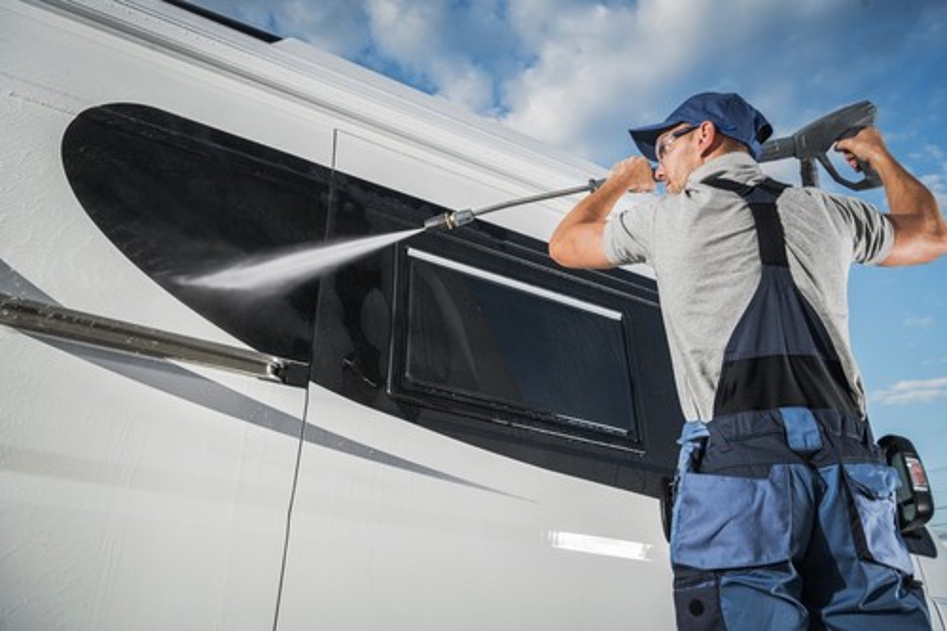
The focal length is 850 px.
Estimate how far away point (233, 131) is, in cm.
183.4
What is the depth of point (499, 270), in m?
2.099
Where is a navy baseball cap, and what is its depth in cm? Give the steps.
Location: (716, 114)
Edges: (629, 129), (764, 118)
Size in the image = √((764 - 629)² + (129 - 118)²) = 135 px
Actual size ≈ 27.5 cm
Distance = focal length · actual size / size in the image = 850 · 27.5 / 135 = 173.1 cm
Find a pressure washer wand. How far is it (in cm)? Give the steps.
Location: (472, 215)
Edges: (425, 226), (603, 180)
Size in the image = √((603 - 425)² + (226 - 180)²) = 184 px
Actual size ≈ 43.8 cm
Distance = focal length · actual size / size in the image = 850 · 43.8 / 184 = 202.3 cm
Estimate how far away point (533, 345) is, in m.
2.071
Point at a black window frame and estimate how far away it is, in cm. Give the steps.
Location: (512, 281)
Edges: (394, 283), (641, 408)
Size in the image = √((641 - 394)² + (408 - 283)²) = 277 px
Actual size ≈ 66.9 cm
Distance = focal length · actual size / size in the image = 850 · 66.9 / 277 = 205.3 cm
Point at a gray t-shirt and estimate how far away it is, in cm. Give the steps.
Location: (730, 266)
Edges: (612, 262), (893, 235)
Size in the image = √((893 - 612)² + (262 - 235)²) = 282 px
Actual size ≈ 51.7 cm
Distance = focal length · actual size / size in the image = 850 · 51.7 / 282 = 155.8 cm
